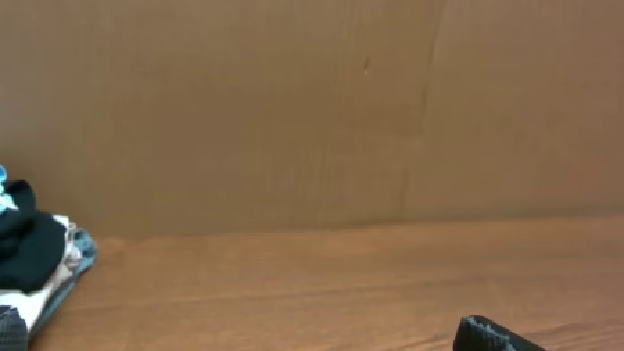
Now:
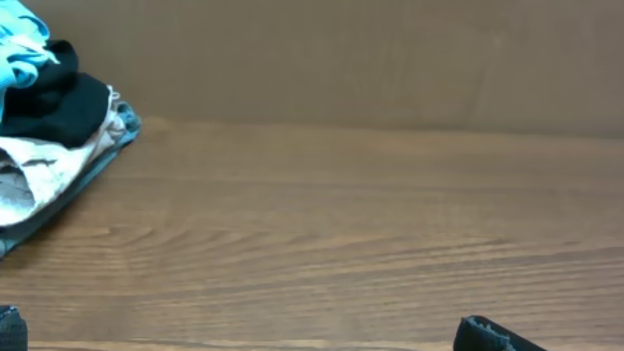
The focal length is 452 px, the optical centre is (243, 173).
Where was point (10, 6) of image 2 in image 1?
out of view
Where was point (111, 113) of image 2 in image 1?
[68, 245]
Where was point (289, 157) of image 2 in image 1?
[240, 269]
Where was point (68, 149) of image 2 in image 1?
[27, 294]
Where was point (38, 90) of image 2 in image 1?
out of view
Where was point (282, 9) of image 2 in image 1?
[223, 133]
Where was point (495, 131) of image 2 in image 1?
[428, 220]
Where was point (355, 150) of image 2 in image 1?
[302, 255]
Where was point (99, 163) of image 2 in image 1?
[57, 296]
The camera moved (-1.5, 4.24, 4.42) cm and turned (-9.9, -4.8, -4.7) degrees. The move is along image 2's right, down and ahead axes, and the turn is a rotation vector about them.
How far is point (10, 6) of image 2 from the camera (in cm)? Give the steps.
Same point in image 1: out of view, so can't triangulate
Depth by eye ≈ 46.8 cm
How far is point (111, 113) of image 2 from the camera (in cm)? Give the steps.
Same point in image 1: (68, 245)
Lens distortion: small
With the camera's turn undone = (68, 245) rotated by (9.9, 4.8, 4.7) degrees = (110, 153)
Parallax in y = 153 − 113 = 40 px
Pixels from centre = 153 − 173 = -20 px
Depth = (focal length × move down − pixels from centre × move ahead) / parallax = (452 × 4.24 − (-20) × 4.42) / 40 = (1916.48 − (-88.4)) / 40 = 2004.88 / 40 = 50.1 cm
